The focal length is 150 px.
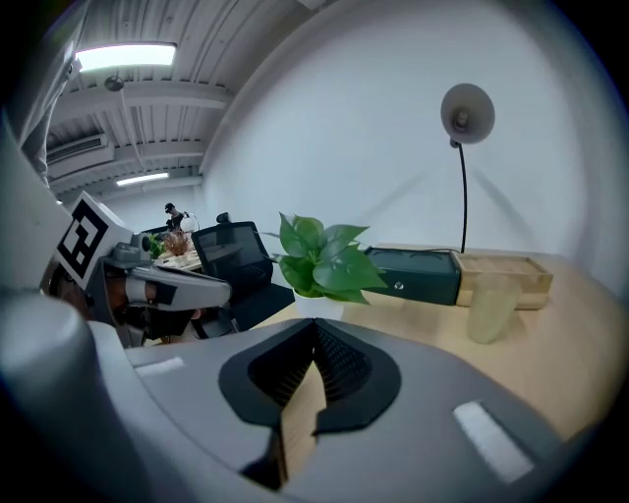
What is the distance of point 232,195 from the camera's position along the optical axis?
6.160ft

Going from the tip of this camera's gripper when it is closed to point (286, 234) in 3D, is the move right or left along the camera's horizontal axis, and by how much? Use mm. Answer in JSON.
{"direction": "left", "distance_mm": 36}

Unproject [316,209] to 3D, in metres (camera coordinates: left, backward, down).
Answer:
(-0.010, -1.021, -0.276)

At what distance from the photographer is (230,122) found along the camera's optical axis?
1499 mm

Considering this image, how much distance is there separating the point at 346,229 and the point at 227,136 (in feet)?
8.123

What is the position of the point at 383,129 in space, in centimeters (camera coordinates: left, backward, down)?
(-34.9, -60.0, -61.4)

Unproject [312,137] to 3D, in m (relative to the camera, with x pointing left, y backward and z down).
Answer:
(0.024, -0.875, -0.765)

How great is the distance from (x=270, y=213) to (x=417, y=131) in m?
1.284

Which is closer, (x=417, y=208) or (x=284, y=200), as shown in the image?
(x=417, y=208)

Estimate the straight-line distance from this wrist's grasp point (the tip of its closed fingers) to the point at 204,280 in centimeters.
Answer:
10.7

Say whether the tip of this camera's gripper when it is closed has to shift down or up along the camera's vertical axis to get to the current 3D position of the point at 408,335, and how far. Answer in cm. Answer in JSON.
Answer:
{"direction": "down", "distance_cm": 8.8}

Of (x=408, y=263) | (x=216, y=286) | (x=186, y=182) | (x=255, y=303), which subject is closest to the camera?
(x=216, y=286)

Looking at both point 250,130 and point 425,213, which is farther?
point 250,130

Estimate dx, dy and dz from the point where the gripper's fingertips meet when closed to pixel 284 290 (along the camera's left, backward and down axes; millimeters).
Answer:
(217, -932, 245)

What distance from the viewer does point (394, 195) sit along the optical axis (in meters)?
0.676

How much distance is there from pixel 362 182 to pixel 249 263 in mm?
907

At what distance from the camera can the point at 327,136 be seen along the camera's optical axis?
80.4 centimetres

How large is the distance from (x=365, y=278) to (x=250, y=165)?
1741 mm

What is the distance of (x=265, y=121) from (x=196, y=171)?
11.102ft

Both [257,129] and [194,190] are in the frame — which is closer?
[257,129]

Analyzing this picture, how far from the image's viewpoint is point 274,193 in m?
1.273

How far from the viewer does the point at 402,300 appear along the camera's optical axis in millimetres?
292

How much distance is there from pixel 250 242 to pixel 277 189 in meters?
0.530

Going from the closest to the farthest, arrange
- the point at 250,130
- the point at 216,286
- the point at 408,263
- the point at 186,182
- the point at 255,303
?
the point at 216,286 → the point at 408,263 → the point at 255,303 → the point at 250,130 → the point at 186,182

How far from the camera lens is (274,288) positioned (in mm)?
1077

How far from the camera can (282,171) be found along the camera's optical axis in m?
1.136

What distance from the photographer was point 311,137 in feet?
2.886
